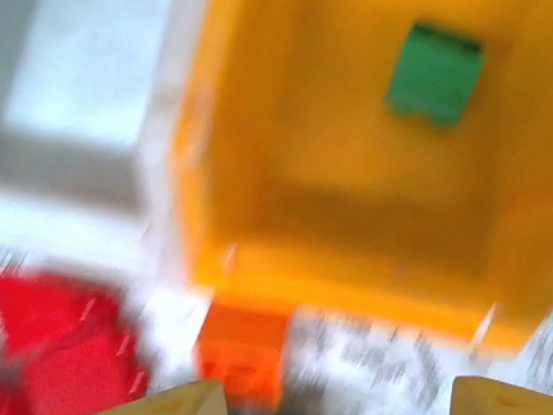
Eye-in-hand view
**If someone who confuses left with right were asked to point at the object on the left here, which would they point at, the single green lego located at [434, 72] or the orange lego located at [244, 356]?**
The single green lego.

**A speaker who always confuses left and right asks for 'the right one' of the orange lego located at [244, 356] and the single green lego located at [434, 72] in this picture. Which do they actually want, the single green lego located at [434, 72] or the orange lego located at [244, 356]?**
The orange lego.

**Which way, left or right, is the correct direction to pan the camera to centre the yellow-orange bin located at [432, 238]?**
Right.

